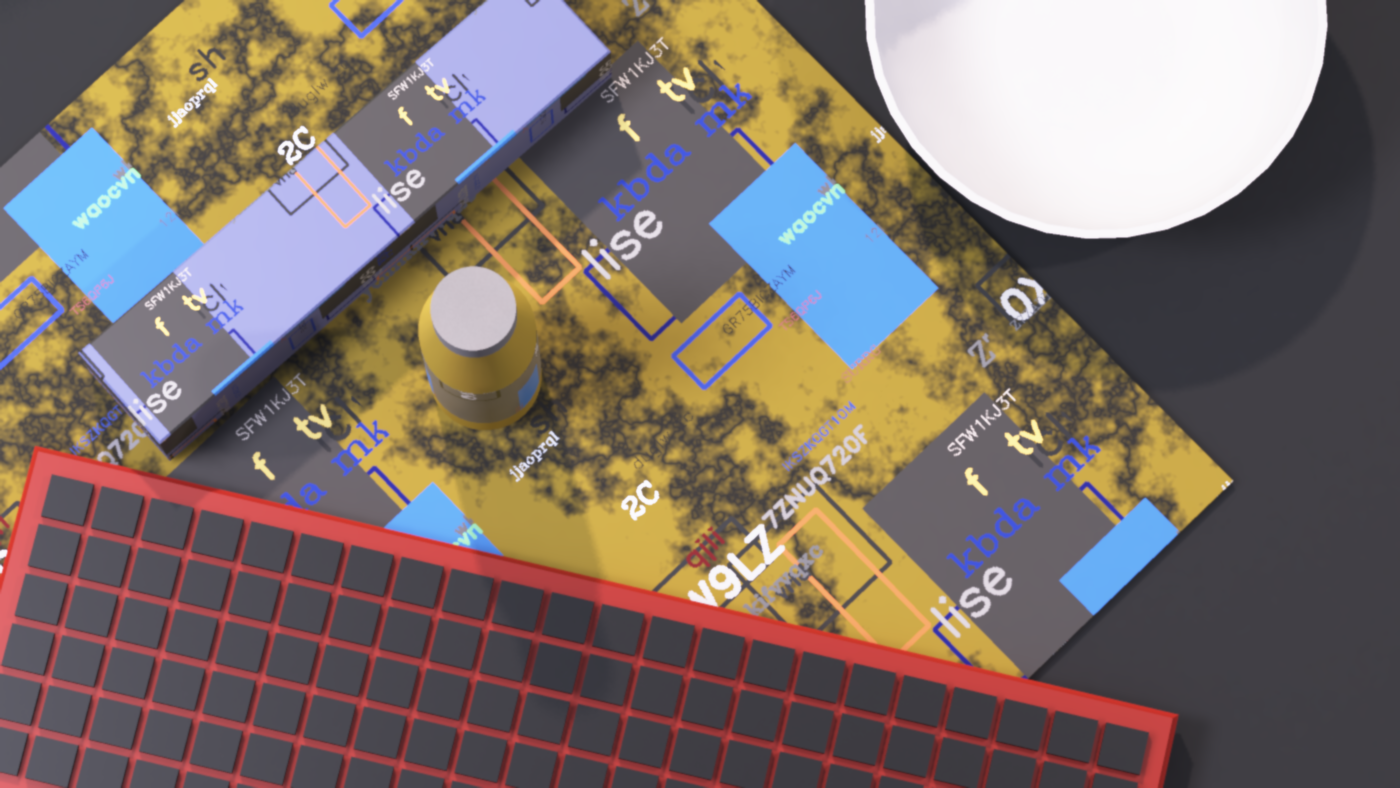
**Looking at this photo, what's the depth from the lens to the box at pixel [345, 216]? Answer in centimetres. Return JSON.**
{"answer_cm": 177}

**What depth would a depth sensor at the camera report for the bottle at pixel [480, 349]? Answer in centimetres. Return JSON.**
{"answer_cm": 167}

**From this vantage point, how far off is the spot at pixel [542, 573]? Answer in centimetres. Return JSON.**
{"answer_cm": 177}

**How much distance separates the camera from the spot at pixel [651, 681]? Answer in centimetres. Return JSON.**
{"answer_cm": 176}

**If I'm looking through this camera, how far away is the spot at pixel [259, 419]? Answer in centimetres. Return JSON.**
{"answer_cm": 179}

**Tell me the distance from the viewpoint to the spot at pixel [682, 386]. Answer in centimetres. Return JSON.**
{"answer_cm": 179}

